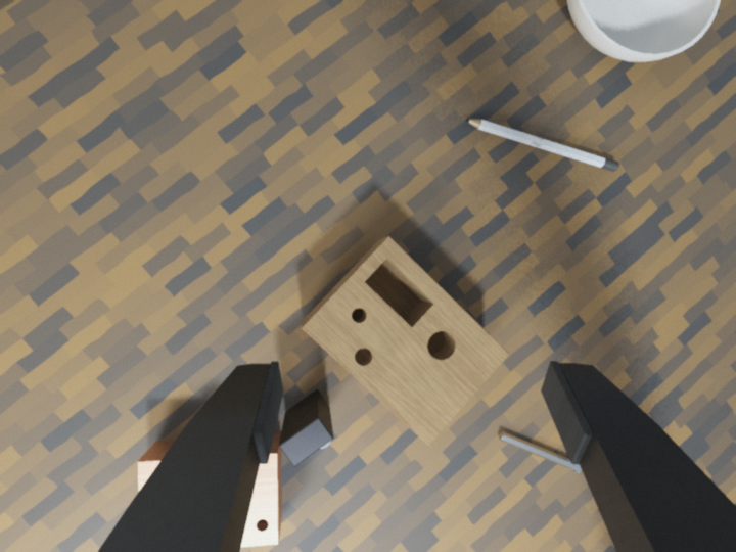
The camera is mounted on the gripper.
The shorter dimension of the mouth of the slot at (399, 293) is 2.4 centimetres.
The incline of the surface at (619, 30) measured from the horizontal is 1 degree.
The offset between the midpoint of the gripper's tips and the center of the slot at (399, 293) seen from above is 3.9 centimetres.
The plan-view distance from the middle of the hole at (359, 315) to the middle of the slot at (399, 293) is 3.3 centimetres.
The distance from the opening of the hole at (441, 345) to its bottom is 2.5 centimetres.
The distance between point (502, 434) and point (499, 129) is 25.9 centimetres.
